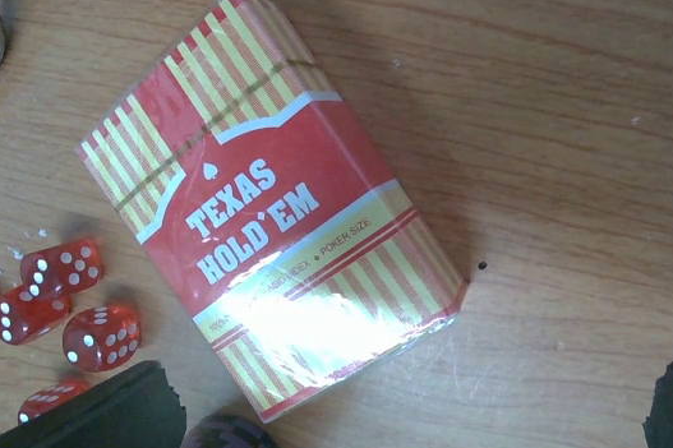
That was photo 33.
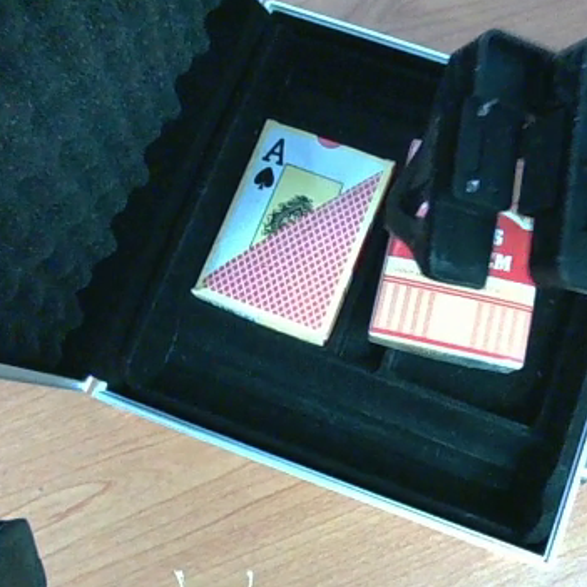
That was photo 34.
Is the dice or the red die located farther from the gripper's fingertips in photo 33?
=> the red die
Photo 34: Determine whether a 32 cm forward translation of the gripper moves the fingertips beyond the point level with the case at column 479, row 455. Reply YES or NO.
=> YES
